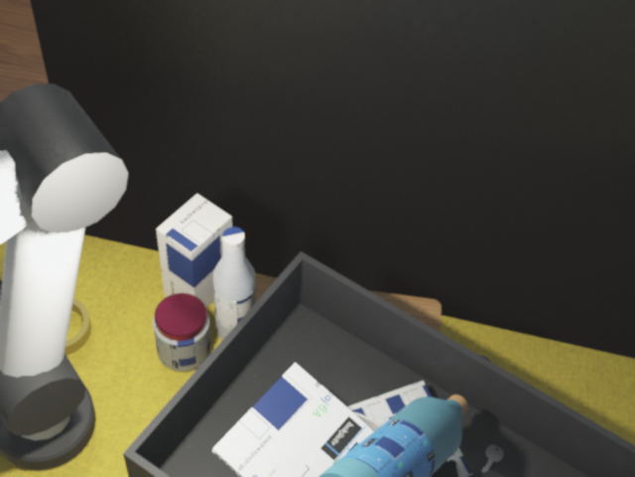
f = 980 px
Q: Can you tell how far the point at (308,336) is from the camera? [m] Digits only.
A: 1.51
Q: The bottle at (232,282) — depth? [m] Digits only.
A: 1.38
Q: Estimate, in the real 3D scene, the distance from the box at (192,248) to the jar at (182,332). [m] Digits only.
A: 0.12
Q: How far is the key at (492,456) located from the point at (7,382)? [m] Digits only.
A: 0.68
